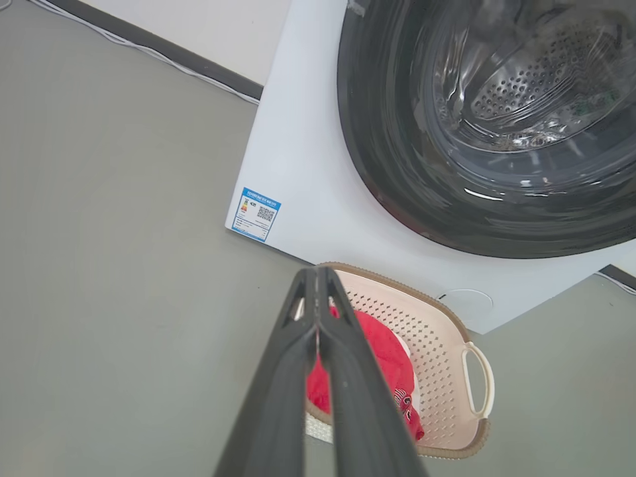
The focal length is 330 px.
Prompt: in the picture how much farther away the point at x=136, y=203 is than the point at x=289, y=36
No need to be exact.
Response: 23 cm

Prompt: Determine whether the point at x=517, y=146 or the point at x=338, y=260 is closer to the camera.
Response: the point at x=517, y=146

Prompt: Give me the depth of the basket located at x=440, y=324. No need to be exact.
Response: 55 cm

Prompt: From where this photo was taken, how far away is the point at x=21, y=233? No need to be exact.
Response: 49 cm

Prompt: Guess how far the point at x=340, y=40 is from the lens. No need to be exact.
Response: 35 cm

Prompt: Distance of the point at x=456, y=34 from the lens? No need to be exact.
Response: 36 cm

